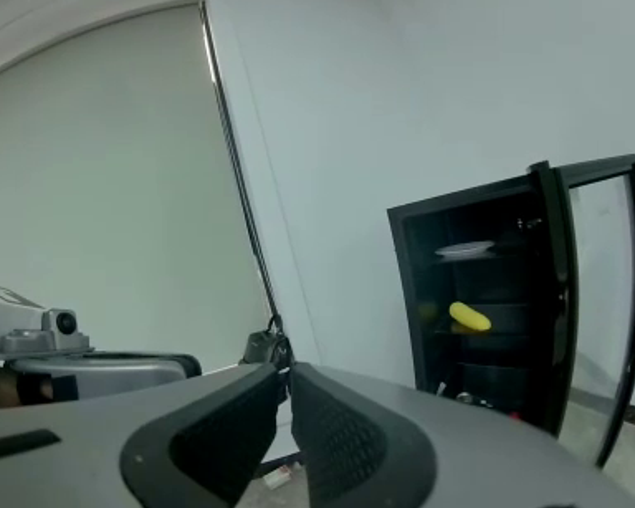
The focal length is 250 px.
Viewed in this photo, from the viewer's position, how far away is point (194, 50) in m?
1.069

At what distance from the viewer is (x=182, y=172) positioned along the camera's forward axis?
1077mm

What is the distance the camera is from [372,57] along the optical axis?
1093 millimetres

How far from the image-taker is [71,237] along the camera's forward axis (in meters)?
0.900

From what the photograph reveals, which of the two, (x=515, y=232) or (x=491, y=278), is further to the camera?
(x=491, y=278)

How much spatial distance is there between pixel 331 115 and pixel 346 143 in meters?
0.145

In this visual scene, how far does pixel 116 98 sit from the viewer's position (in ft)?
3.091

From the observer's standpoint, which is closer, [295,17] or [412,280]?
[412,280]

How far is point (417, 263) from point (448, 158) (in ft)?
2.909

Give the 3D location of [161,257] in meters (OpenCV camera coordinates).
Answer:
(-0.738, 0.021, 1.052)

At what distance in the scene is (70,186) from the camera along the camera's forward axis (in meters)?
0.886

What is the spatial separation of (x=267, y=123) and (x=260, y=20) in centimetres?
59.5

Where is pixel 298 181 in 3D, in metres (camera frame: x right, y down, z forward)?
(-0.075, -0.295, 0.983)

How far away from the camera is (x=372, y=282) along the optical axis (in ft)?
3.570

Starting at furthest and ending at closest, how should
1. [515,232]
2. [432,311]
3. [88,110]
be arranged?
[88,110], [432,311], [515,232]

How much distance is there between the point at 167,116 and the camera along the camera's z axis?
1.042 meters

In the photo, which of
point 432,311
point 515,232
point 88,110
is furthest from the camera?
point 88,110

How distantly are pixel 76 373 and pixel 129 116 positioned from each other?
4.736 ft

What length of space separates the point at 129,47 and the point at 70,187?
2.910ft

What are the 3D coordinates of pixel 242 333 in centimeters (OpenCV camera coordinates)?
(-37.0, 39.9, 118.3)

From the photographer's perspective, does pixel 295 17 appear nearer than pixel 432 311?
No

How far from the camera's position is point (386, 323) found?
1.112m

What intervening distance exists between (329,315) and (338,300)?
71 millimetres
